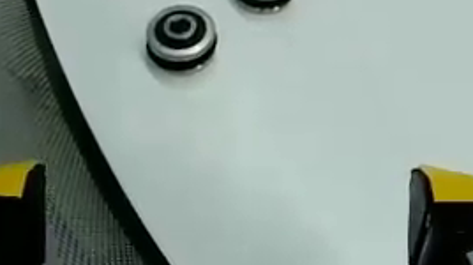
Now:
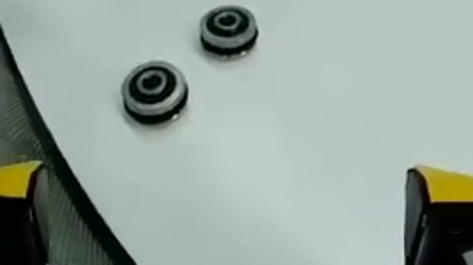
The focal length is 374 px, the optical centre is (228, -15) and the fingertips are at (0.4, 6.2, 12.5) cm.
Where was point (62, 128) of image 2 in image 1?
[77, 71]
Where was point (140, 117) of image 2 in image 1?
[163, 63]
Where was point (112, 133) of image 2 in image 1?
[131, 77]
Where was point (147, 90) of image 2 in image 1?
[174, 35]
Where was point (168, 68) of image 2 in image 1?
[198, 13]
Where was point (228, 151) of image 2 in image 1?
[252, 110]
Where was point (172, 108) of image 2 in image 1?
[198, 57]
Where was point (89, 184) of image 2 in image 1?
[100, 132]
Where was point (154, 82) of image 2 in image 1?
[182, 26]
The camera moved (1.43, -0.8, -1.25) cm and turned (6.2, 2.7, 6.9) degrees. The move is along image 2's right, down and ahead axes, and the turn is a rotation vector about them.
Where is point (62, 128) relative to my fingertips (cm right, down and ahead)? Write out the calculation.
In image 1: (77, 71)
Lens distortion: too large to triangulate
Depth by eye ≈ 22.2 cm
Right of the camera ≈ -11.2 cm
Down from the camera ≈ 9.6 cm
Offset = (right, down, depth) − fingertips = (-11.2, 9.6, 22.2) − (0.4, 6.2, 12.5) = (-11.6, 3.4, 9.7) cm
If I closed now, would that point be between the fingertips? no
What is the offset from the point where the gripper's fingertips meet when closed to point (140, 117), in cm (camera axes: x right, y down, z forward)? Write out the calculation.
In image 1: (163, 63)
Lens distortion: too large to triangulate
Depth by eye ≈ 22.0 cm
Right of the camera ≈ -5.5 cm
Down from the camera ≈ 8.3 cm
Offset = (right, down, depth) − fingertips = (-5.5, 8.3, 22.0) − (0.4, 6.2, 12.5) = (-5.9, 2.1, 9.5) cm
If I closed now, would that point be between the fingertips? no
